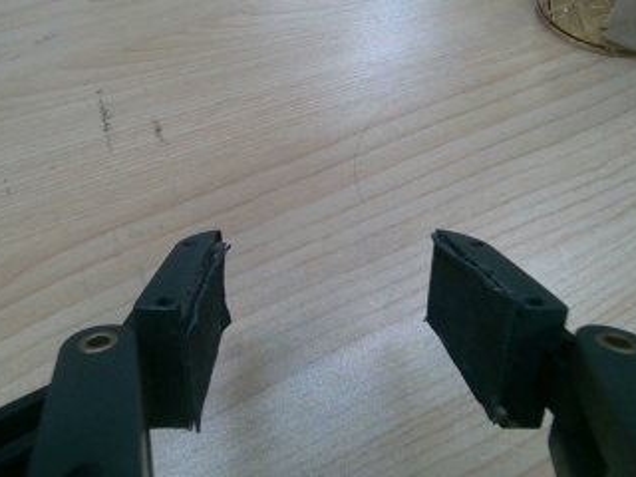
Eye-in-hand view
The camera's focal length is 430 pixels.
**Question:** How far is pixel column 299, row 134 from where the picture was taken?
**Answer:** 18 cm

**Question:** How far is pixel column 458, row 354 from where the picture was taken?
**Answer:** 9 cm

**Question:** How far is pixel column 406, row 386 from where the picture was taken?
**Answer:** 13 cm

